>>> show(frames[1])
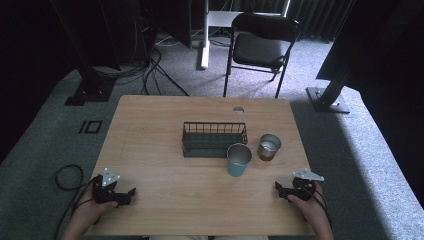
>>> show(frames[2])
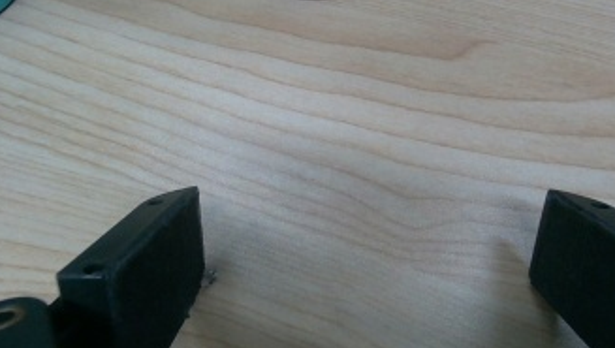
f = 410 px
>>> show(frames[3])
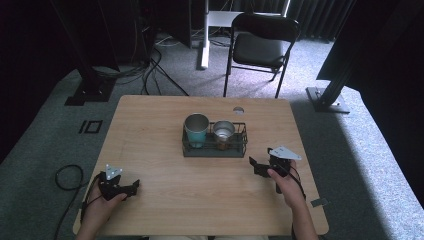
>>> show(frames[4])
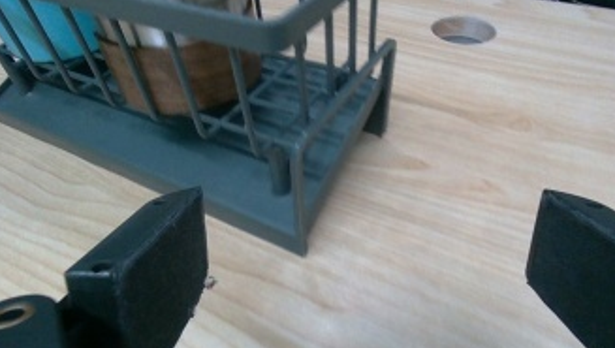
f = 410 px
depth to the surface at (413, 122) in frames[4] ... 24cm.
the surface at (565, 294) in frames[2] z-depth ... 8cm.
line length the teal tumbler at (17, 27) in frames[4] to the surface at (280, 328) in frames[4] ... 20cm.
